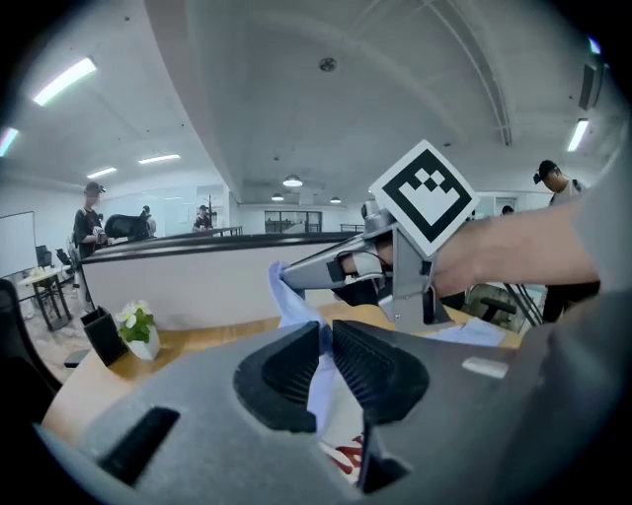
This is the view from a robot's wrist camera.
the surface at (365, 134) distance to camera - 336.2 centimeters
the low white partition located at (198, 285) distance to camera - 34.0 centimeters
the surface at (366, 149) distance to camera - 410.1 centimeters
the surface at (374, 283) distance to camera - 15.1 centimeters
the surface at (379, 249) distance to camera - 11.3 centimeters
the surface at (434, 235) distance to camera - 8.7 centimeters
